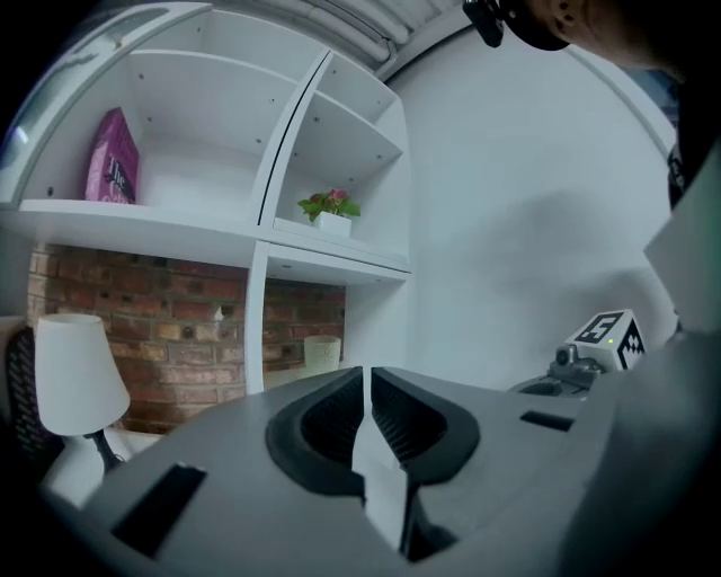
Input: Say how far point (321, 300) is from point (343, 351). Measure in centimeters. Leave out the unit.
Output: 17.8
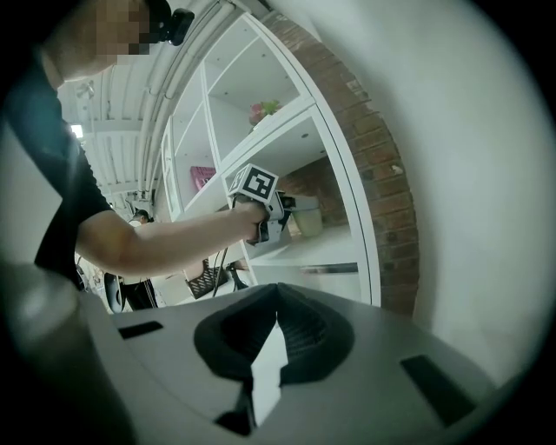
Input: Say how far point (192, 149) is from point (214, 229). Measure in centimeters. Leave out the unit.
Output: 63.5
